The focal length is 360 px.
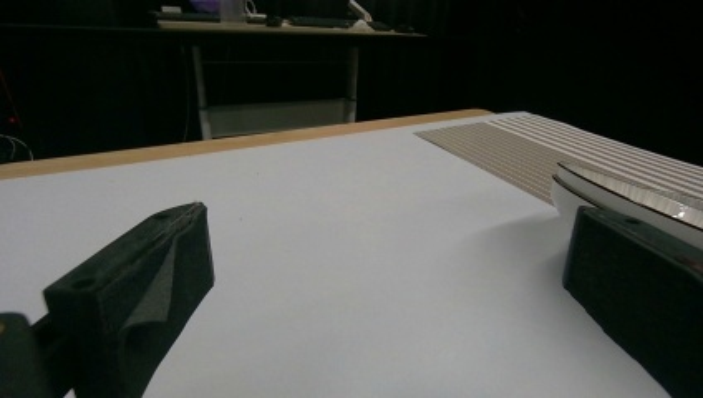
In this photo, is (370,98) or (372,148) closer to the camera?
(372,148)

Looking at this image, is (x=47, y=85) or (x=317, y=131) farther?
(x=47, y=85)

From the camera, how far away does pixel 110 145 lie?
4.703 ft

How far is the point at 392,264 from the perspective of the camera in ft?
0.87

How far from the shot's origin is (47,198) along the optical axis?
1.045 ft

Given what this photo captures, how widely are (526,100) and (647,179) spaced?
2.505ft

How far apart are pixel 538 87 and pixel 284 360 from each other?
113.8 centimetres

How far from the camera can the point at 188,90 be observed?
1527 mm

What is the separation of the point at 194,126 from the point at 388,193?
1.50 meters

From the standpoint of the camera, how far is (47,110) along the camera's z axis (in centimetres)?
136.5

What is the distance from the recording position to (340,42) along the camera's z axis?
1319 mm

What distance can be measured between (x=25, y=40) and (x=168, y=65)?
0.57m

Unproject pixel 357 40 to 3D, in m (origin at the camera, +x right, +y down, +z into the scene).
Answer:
(0.020, -0.592, 1.339)

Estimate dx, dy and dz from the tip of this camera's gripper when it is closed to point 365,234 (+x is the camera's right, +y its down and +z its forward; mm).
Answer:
(2, 22, 185)

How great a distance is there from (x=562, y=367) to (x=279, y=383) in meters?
0.15

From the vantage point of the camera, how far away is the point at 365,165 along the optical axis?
42.2cm

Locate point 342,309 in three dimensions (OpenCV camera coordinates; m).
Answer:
(-0.006, 0.068, 0.224)

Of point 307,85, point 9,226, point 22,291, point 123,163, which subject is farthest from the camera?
point 307,85

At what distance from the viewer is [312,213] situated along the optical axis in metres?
0.32

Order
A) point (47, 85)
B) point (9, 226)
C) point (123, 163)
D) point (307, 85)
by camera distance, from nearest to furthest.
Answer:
point (9, 226) < point (123, 163) < point (47, 85) < point (307, 85)

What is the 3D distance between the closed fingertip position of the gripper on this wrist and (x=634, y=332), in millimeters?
66

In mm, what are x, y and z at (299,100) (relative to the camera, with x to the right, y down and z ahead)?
(-258, -486, 1763)

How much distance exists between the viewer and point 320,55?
1711 millimetres

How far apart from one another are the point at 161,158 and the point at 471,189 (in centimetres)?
35.3

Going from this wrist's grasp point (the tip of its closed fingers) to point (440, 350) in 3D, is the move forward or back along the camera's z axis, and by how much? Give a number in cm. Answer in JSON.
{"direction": "forward", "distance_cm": 8.8}

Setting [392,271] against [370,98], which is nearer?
[392,271]

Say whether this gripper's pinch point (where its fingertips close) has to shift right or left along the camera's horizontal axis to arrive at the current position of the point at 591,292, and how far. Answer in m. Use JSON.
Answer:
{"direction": "right", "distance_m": 0.047}
